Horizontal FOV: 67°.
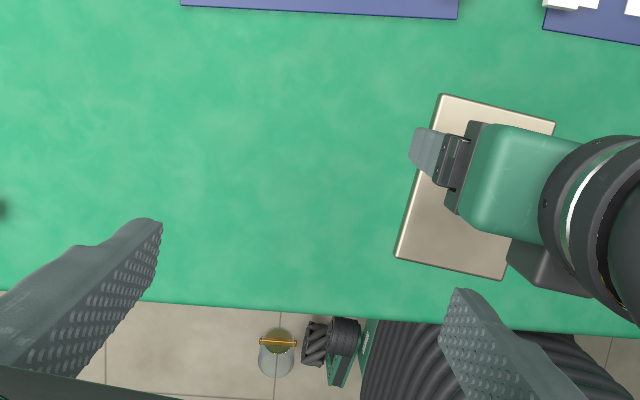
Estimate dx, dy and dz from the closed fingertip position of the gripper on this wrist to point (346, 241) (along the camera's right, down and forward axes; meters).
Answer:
(0.038, 0.018, 0.402)

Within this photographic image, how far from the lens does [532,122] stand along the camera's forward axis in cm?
35.4

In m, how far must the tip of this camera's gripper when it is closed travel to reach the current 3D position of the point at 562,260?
0.107

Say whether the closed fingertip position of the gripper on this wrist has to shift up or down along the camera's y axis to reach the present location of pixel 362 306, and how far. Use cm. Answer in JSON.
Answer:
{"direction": "down", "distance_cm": 10.1}

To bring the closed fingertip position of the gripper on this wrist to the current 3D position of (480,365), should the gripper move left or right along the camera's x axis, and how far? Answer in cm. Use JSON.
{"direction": "right", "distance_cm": 5.5}

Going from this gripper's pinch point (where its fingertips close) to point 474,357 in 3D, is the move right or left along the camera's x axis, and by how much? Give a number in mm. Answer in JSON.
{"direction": "right", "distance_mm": 55}

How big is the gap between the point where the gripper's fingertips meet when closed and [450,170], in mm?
105

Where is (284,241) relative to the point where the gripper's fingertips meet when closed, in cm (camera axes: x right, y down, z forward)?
(-3.7, 1.8, 40.0)

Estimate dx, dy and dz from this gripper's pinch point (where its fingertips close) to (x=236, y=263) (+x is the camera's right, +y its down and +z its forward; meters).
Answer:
(-0.096, 0.045, 0.404)

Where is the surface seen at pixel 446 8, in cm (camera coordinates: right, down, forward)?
(13.7, -20.7, 52.4)

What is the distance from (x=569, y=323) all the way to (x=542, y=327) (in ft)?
0.113

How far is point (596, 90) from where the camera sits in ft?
1.816

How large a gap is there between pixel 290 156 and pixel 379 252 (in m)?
0.159

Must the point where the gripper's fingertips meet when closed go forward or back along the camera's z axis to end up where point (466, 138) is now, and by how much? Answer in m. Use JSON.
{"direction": "forward", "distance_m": 0.068}

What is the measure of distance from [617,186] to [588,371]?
57.5 centimetres

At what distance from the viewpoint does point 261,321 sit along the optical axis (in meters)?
1.409

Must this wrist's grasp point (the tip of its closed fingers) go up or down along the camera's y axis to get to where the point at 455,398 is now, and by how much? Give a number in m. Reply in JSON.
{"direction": "down", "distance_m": 0.207}

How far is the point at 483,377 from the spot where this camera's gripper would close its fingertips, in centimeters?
6.9

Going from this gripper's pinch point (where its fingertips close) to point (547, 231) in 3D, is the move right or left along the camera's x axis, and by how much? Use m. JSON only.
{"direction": "right", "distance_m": 0.100}

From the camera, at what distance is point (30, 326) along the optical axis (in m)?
0.096
